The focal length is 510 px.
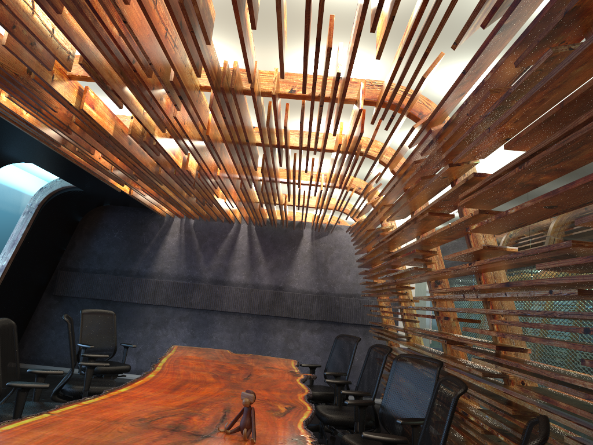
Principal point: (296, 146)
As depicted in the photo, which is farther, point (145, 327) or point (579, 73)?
point (145, 327)

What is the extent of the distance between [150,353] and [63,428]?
7.04 m

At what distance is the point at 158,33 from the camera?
110 inches

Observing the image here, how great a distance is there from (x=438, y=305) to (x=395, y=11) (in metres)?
3.28

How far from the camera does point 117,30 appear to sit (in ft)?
9.25

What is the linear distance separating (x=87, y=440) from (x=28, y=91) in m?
2.57

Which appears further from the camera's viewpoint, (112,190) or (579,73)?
(112,190)

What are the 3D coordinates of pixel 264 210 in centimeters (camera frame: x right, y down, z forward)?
(-56, 114, 908)

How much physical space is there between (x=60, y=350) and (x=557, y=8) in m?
9.97

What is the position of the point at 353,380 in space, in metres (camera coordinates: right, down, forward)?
(1.02, 4.20, 9.11)

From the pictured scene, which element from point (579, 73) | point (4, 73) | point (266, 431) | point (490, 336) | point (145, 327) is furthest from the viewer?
point (145, 327)

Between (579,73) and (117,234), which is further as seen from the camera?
(117,234)

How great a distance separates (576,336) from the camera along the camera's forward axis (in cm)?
399

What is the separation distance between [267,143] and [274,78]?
1.51m

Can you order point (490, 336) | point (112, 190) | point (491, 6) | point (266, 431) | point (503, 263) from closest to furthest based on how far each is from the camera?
point (491, 6), point (503, 263), point (266, 431), point (490, 336), point (112, 190)

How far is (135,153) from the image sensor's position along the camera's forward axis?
5.48m

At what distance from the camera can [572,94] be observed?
183 centimetres

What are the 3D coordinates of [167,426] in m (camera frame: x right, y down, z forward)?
(-0.75, 1.62, 2.95)

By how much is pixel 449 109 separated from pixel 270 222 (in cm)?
700

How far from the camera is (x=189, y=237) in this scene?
32.3 ft

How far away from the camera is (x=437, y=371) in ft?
13.4

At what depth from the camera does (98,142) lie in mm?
5052

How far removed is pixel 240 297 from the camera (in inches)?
374
